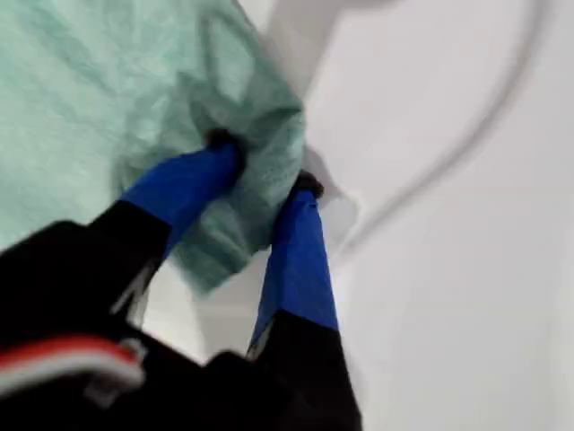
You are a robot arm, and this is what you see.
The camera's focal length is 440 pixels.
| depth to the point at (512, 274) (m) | 0.178 |
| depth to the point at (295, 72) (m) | 0.159 |
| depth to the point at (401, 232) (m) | 0.180 |
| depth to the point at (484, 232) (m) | 0.171 |
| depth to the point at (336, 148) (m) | 0.169 |
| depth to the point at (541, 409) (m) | 0.209 |
